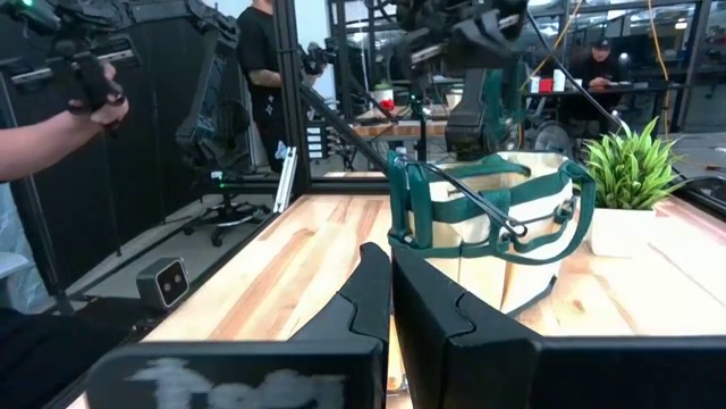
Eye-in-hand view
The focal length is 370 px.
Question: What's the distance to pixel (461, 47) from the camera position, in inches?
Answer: 17.5in

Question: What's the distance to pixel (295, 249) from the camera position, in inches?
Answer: 22.3in

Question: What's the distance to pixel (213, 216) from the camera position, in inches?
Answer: 120.3in

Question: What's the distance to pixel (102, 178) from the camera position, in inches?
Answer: 93.5in

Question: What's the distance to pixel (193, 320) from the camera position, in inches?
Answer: 16.1in

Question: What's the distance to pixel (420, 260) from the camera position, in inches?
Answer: 3.7in

